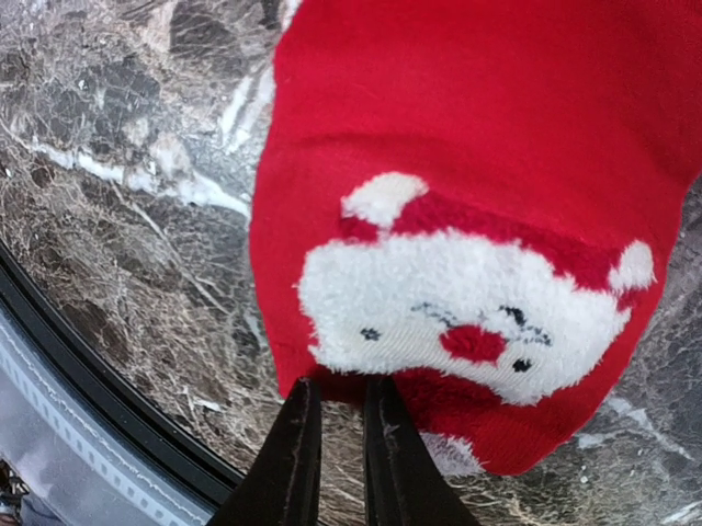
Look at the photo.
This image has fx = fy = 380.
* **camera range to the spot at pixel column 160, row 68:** 3 inches
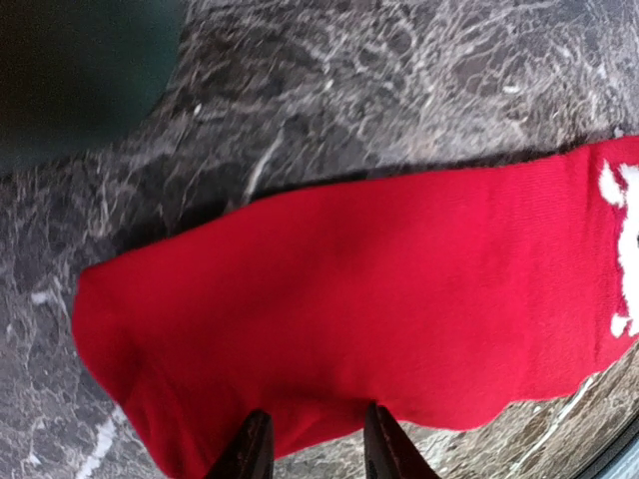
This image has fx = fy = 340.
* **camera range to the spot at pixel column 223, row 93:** 3 inches
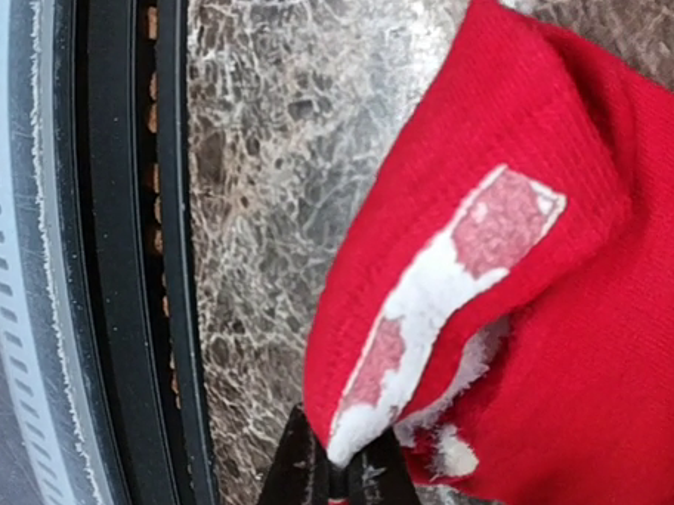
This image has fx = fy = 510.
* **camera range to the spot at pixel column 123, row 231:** 5 inches
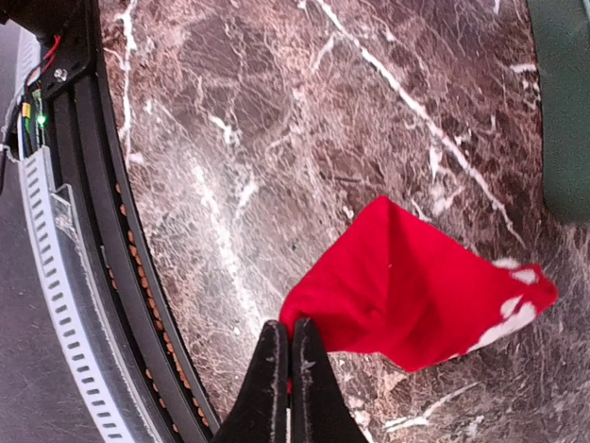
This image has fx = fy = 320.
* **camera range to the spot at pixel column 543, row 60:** 7 inches
